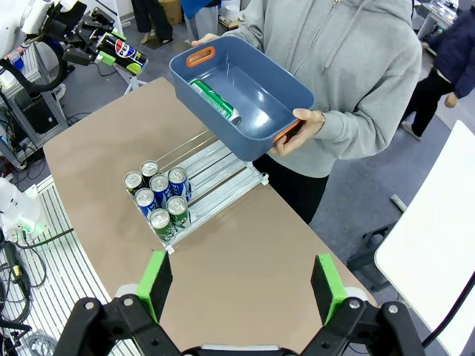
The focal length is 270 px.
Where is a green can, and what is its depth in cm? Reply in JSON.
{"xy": [160, 222], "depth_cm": 62.1}
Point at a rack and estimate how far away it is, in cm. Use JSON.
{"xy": [220, 178], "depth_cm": 84.6}
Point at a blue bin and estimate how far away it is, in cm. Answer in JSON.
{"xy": [251, 81], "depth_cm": 63.1}
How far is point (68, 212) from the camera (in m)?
0.759
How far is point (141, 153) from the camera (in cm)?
87.5
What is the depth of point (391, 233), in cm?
79.8
